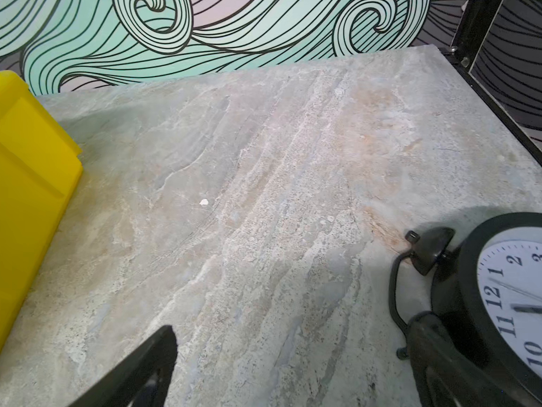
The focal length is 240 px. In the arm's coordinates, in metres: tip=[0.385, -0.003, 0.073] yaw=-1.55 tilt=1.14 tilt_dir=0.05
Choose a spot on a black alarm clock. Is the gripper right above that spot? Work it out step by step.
Black alarm clock: pixel (525, 286)
Spot straight below the gripper: (296, 362)
Error right in the image ≈ 0.128 m
Error up in the image ≈ 0.027 m
Image right, in the arm's axes = (cos(yaw), sin(yaw)) = (cos(-1.55), sin(-1.55)) = (0.021, -1.000)
Image up, in the arm's axes = (-sin(yaw), cos(yaw)) = (1.000, 0.021)
Move = error right × image right + error up × image up = 0.128 × (0.021, -1.000) + 0.027 × (1.000, 0.021) = (0.030, -0.127) m
Goal = tip + move = (0.385, -0.003) + (0.030, -0.127) = (0.415, -0.130) m
Length of the move = √(0.030² + (-0.127)²) = 0.130 m
Lined up (within 0.02 m)? 0.130 ≥ 0.02, so no
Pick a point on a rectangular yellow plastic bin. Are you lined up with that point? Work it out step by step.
Rectangular yellow plastic bin: pixel (13, 167)
Spot straight below the gripper: (296, 362)
Error right in the image ≈ -0.221 m
Error up in the image ≈ 0.123 m
Image right, in the arm's axes = (cos(yaw), sin(yaw)) = (cos(-1.55), sin(-1.55)) = (0.021, -1.000)
Image up, in the arm's axes = (-sin(yaw), cos(yaw)) = (1.000, 0.021)
Move = error right × image right + error up × image up = -0.221 × (0.021, -1.000) + 0.123 × (1.000, 0.021) = (0.118, 0.224) m
Goal = tip + move = (0.385, -0.003) + (0.118, 0.224) = (0.503, 0.221) m
Length of the move = √(0.118² + 0.224²) = 0.253 m
Lined up (within 0.02 m)? 0.253 ≥ 0.02, so no
